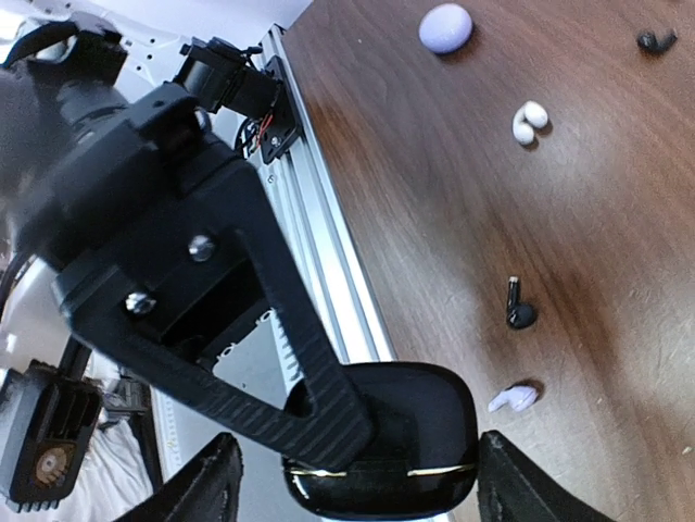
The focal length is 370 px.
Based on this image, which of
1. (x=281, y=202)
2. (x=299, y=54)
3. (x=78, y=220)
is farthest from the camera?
(x=299, y=54)

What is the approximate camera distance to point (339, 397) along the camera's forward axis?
0.275ft

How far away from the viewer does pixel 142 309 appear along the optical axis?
0.269 ft

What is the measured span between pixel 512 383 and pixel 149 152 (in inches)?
8.43

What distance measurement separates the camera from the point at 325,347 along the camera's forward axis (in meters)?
0.087

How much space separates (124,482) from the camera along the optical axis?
656mm

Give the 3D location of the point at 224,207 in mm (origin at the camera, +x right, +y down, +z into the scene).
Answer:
(-33, -13, 90)

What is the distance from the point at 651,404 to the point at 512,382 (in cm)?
8.6

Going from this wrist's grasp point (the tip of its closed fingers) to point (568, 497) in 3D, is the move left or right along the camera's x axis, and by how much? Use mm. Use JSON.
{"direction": "right", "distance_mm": 44}

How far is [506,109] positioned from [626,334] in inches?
6.68

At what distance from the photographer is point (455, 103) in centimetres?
26.5

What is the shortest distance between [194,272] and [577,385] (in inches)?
7.77

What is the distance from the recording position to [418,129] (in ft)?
0.941

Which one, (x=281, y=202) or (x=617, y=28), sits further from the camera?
(x=281, y=202)

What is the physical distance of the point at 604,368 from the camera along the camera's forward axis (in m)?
0.163

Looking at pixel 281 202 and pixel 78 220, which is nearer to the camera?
pixel 78 220

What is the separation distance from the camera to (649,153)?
0.524 feet

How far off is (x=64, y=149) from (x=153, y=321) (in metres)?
0.087

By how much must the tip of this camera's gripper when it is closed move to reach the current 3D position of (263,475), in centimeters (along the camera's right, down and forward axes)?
(-9.7, 17.7, 24.7)

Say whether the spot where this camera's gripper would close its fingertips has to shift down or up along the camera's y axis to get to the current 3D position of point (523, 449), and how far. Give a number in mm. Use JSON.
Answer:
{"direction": "down", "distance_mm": 59}

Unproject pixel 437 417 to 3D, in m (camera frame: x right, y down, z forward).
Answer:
(0.021, 0.039, 0.084)

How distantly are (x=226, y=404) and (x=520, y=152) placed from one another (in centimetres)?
22.7

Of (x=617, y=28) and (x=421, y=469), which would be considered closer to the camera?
(x=421, y=469)

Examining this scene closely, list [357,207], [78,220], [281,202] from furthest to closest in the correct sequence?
1. [281,202]
2. [357,207]
3. [78,220]

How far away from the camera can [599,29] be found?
184mm

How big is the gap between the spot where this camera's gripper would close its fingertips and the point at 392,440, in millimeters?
16

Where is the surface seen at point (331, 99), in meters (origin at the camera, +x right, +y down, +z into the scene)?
(-0.023, -0.175, 0.381)
